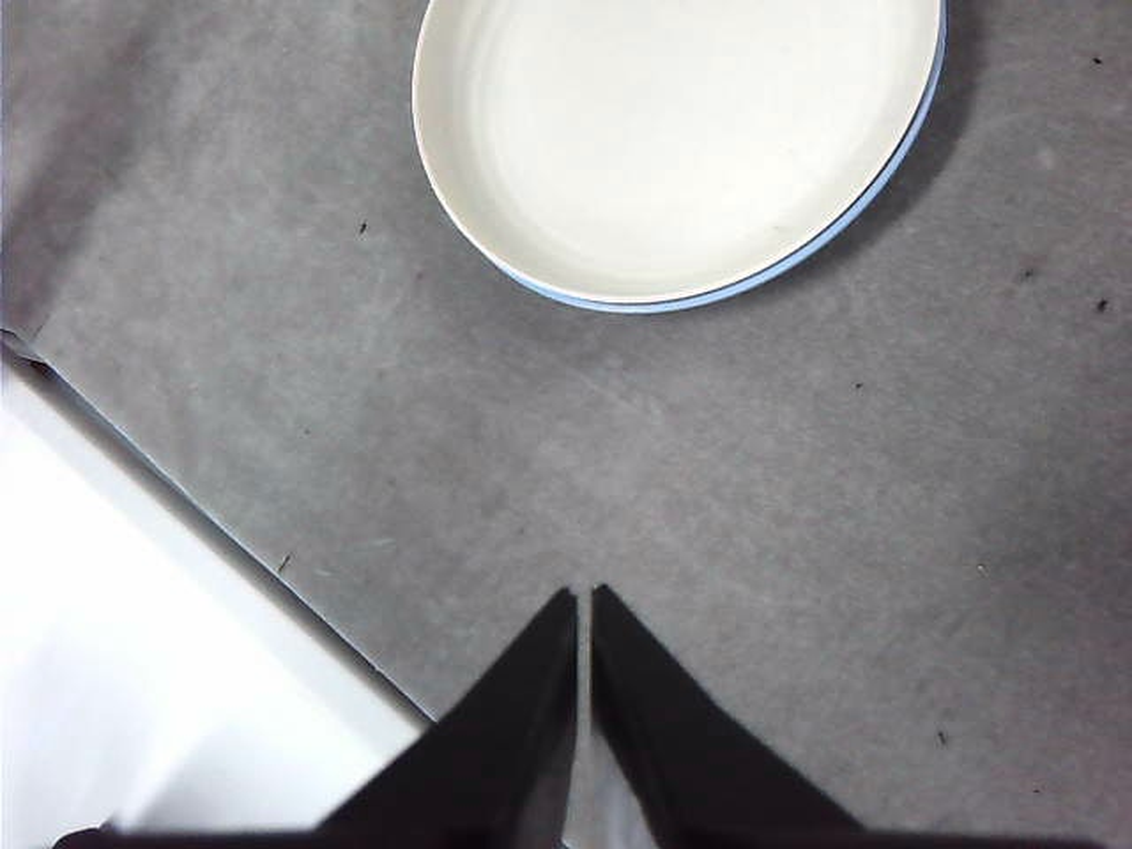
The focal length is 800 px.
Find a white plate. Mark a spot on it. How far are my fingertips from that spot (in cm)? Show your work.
Where the fingertips would meet: pixel (586, 613), depth ≈ 12.3 cm
White plate: pixel (681, 133), depth ≈ 32.2 cm
Ahead = object depth - fingertip depth = 32.2 - 12.3 = 19.9 cm
Right of the fingertips ≈ 4.0 cm
Down from the fingertips ≈ -14.6 cm
Distance = sqrt(ahead^2 + right^2 + down^2) = sqrt(19.9^2 + 4.0^2 + (-14.6)^2) = 25.0 cm
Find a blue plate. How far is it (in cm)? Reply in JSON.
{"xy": [885, 177], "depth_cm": 26.7}
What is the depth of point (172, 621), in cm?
36.6
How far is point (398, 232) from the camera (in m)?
0.369
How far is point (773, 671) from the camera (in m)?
0.273
